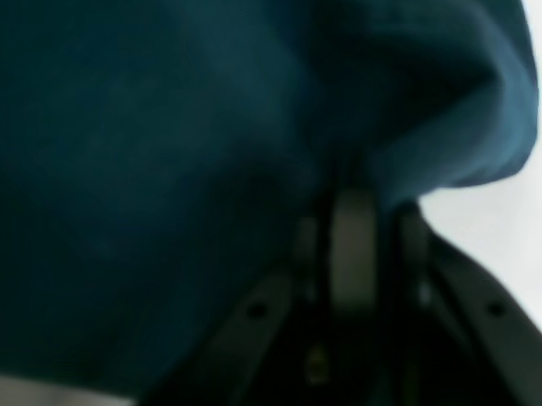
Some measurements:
Find the cloth and give the pixel. Return JSON.
Answer: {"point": [34, 95]}
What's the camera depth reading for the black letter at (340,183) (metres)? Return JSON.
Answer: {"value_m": null}
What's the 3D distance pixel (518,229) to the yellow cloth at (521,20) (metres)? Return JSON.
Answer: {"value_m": null}
